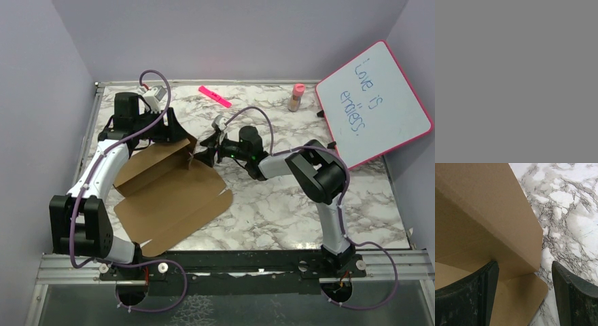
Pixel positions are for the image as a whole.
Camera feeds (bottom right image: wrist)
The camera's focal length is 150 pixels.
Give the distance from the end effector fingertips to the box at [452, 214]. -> 8.7 cm
